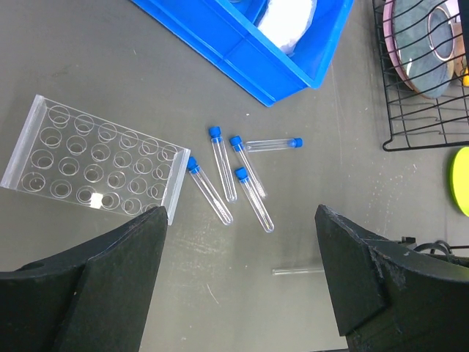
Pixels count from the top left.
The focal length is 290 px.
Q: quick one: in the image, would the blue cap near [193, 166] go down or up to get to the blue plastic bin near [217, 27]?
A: Up
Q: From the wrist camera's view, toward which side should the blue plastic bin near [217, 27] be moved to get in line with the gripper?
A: Right
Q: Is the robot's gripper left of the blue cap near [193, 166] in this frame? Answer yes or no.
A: No
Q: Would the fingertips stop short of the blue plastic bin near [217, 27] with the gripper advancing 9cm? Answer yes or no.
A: Yes
